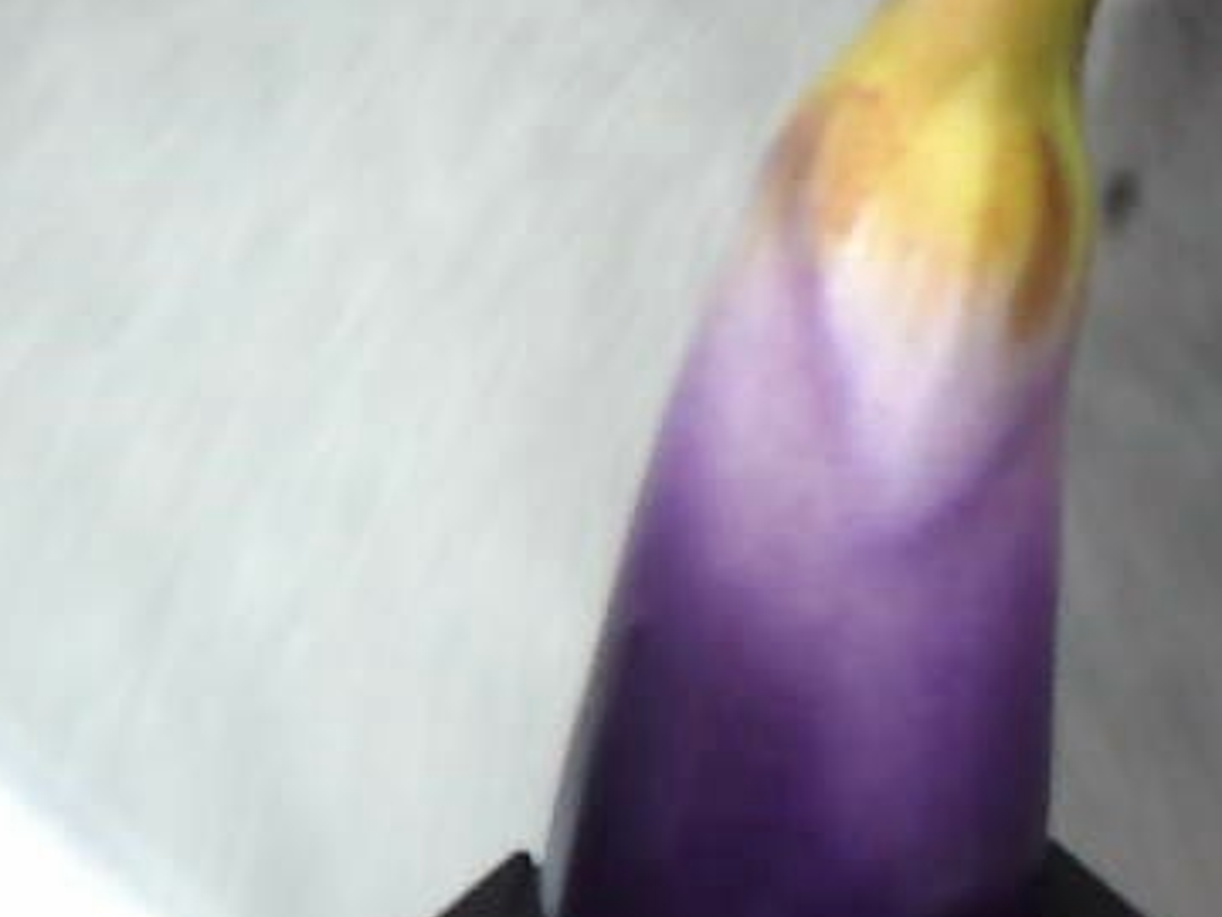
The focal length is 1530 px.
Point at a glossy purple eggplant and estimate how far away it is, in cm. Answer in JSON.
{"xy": [799, 830], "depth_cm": 8.7}
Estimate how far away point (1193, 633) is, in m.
0.166
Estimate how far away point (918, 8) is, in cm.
10.4
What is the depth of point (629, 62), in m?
0.168
